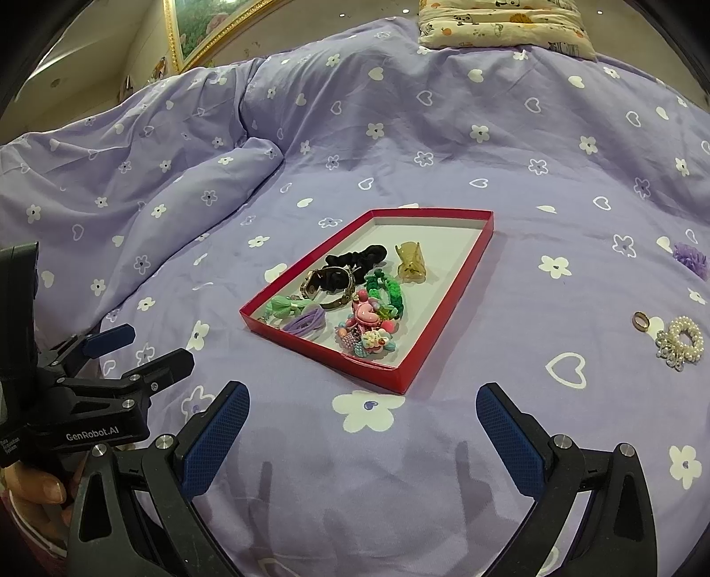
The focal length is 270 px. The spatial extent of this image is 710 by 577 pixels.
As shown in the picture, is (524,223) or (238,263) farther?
(238,263)

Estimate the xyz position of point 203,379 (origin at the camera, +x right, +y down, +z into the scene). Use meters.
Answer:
(-0.140, 0.067, 0.206)

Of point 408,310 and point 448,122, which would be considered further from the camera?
point 448,122

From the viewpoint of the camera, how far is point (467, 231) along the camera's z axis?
0.356 metres

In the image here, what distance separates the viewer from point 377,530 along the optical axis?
0.102m

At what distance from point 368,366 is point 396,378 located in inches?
0.82

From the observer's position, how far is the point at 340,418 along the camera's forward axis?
0.517ft

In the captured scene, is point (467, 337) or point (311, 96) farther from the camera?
point (311, 96)

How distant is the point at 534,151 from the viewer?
1.340 ft

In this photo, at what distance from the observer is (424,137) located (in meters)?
0.506

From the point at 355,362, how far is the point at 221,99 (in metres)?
1.042

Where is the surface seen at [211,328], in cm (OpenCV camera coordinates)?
(-18.1, 2.9, 29.4)

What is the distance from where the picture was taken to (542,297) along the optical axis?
22.7 cm

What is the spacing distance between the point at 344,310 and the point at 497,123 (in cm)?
51.5

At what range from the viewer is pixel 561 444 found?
58mm

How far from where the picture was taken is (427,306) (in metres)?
0.257

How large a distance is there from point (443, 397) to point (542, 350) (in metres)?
0.093
